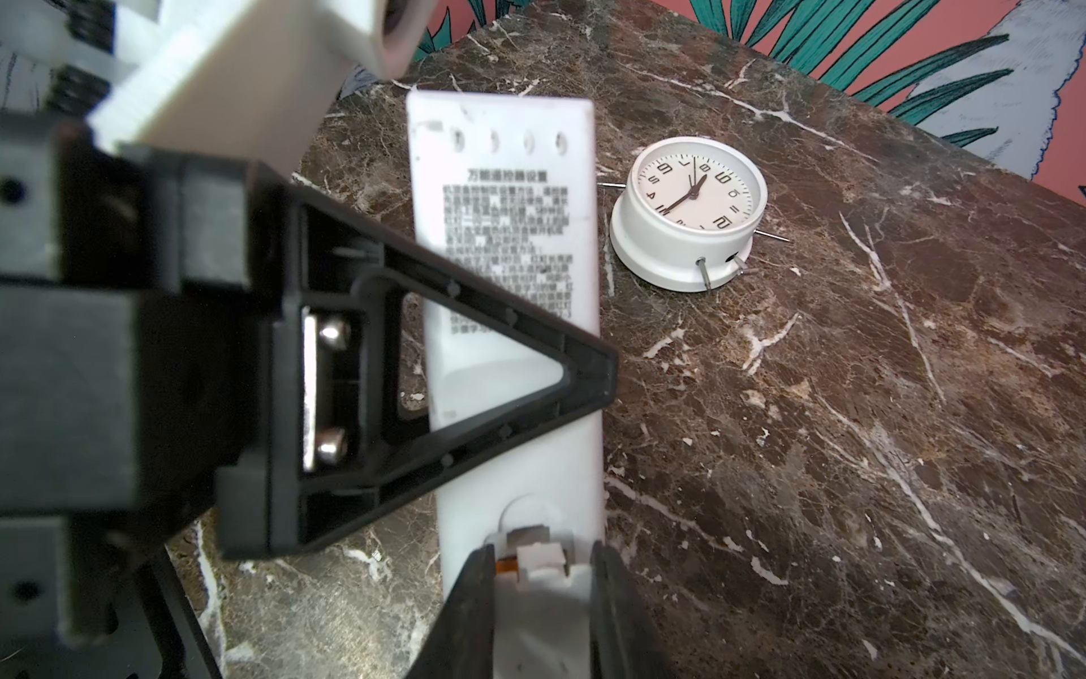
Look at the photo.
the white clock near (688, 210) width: 97 millimeters
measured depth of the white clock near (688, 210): 286 millimeters
